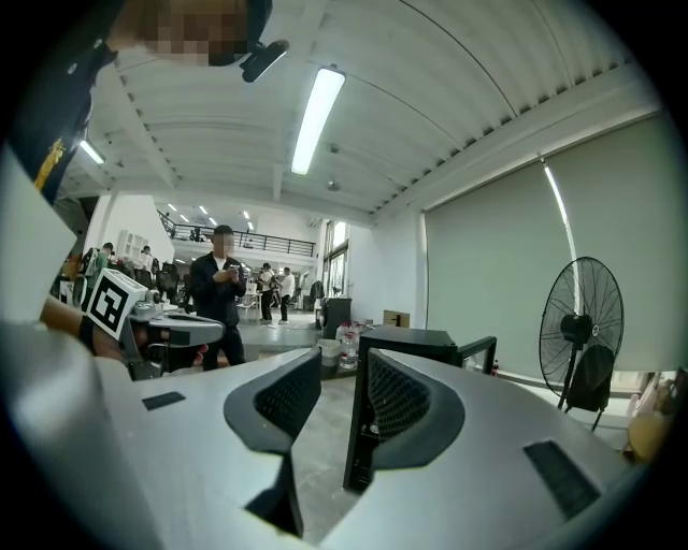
> distance from camera to the point at (x=464, y=305)? Measure in feet.
5.4 ft
> Please tell me the depth of the point at (x=353, y=143) as seen from the camera. Measure in feet.
5.1 ft
> So is the point at (x=361, y=148) further from the camera than 10 ft, would you say?
no
> What's the distance from my viewpoint to the point at (x=405, y=317)? Measure in feet.
7.2 ft
> Let me know the depth of the point at (x=346, y=313). Measure in feet.
10.4 ft
> How far is the point at (x=361, y=148) away from the point at (x=353, y=143)? Measure in feet.
0.4 ft
